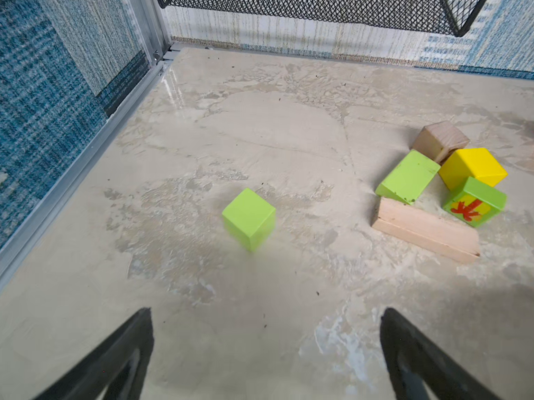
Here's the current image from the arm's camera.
(1) how far is the green block at pixel [409, 178] away from the gripper tips
A) 39.0 cm
B) 18.1 cm
Solution: B
(2) Does the green cube at pixel [476, 202] lie on the left-hand or right-hand side of the gripper?
A) left
B) right
Solution: B
(3) What forward advance puts the fingertips level with the green cube at pixel [476, 202]?
A) 6.2 cm
B) 9.8 cm
Solution: B
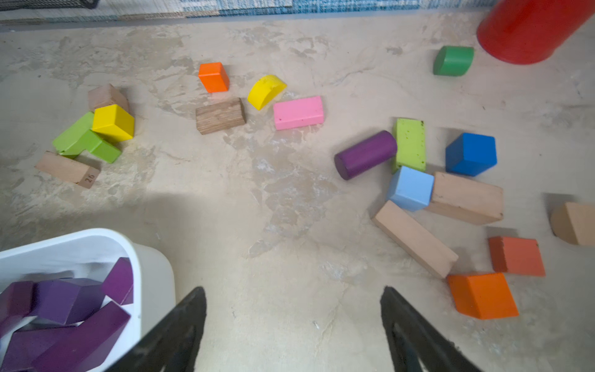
(4) how far is the purple brick at pixel [116, 285] away from the gripper tips
A) 30.1 cm
B) 20.6 cm
Solution: B
(5) Does the purple cube at pixel [67, 300] lie on the left-hand or right-hand side of the gripper?
A) right
B) left
Solution: B
(6) What forward advance puts the fingertips level with the purple cube at pixel [67, 300]?
A) 10.5 cm
B) 4.2 cm
C) 6.6 cm
Solution: C
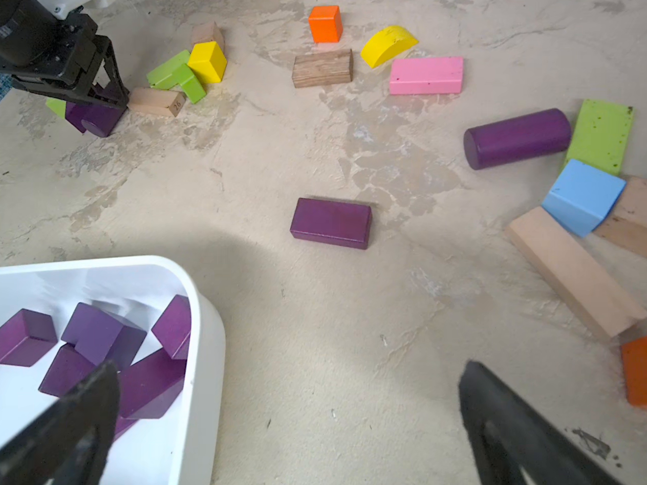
(7) how far is the purple bar at pixel [530, 135] away from the gripper tips
A) 23.7 cm
B) 10.5 cm
C) 7.0 cm
D) 15.8 cm
Solution: A
(8) Does the pale wooden block at pixel [601, 304] lie on the left-hand or right-hand side of the gripper?
A) right
B) left
Solution: A
(9) What forward advance puts the fingertips level with the pale wooden block at pixel [601, 304]?
A) 15.8 cm
B) 8.7 cm
Solution: B
